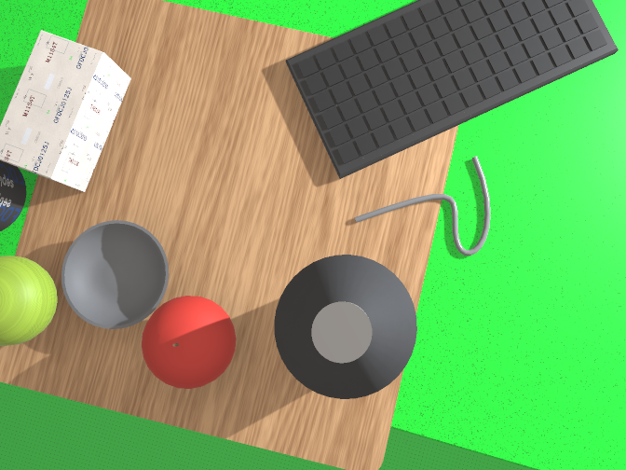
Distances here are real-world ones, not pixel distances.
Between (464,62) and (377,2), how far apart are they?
111 mm

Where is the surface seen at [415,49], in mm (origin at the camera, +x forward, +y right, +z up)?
(636, 102, 182)

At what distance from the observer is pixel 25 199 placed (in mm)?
658

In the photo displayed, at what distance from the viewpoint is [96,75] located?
0.599 meters

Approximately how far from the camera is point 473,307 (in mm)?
621

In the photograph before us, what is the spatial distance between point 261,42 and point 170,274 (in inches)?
9.90

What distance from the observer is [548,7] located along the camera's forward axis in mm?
629

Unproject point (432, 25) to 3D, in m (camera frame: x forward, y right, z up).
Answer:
(0.634, 0.118, 0.206)

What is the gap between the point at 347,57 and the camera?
0.637m

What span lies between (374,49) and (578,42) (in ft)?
0.652

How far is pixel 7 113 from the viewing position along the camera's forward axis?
59.8 cm

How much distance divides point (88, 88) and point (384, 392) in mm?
393

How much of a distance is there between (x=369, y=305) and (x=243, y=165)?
0.334 metres

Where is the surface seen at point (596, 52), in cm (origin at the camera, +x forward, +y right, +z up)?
(62.3, 27.7, 17.8)

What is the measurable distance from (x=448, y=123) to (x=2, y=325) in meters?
0.448

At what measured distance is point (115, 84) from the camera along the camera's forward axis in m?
0.639

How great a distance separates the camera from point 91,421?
148.7 cm

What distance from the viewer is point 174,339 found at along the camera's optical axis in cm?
56.1
